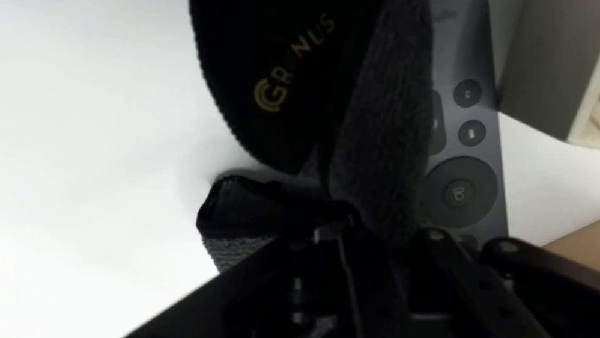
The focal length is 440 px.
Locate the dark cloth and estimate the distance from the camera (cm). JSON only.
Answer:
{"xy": [387, 112], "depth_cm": 11.9}

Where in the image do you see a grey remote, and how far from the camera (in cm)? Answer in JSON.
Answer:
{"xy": [459, 142], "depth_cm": 21.9}

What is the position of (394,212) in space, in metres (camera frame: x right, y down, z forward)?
(0.027, 0.013, 0.127)

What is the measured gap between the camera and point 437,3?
0.651ft

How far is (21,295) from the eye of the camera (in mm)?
248

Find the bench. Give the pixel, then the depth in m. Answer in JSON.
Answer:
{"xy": [57, 147], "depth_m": 0.220}

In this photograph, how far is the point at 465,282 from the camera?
9.9cm

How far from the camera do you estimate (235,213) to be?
196 mm

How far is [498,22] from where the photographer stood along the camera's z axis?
0.684 ft

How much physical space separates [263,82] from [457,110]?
0.371 ft

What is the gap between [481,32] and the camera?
0.203 metres

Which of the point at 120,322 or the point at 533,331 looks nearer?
the point at 533,331

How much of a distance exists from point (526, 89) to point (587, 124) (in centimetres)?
3.8

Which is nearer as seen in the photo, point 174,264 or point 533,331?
point 533,331

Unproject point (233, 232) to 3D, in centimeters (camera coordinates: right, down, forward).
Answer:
(-2.9, 2.7, 18.7)

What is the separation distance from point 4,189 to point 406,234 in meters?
0.209

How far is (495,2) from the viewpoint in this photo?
20.5 centimetres

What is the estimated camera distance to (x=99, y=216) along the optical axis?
0.765 feet
